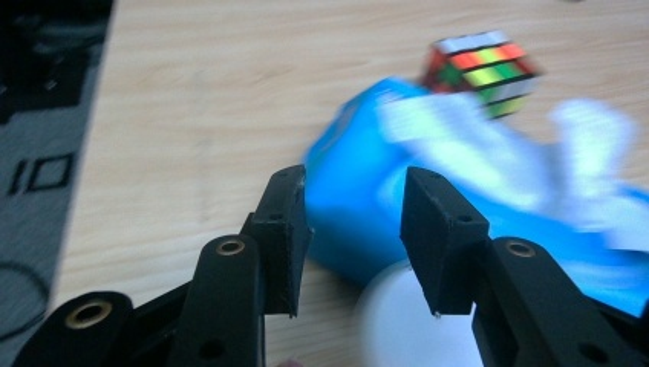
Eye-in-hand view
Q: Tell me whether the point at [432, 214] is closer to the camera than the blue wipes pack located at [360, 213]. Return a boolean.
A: True
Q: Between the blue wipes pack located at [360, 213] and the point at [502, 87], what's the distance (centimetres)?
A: 14.7 cm
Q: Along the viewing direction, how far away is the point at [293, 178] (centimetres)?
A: 9.8 cm
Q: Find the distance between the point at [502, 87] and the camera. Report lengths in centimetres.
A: 22.5 cm
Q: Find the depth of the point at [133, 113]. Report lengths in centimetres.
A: 26.0 cm
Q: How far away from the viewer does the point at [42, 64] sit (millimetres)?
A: 1293 mm
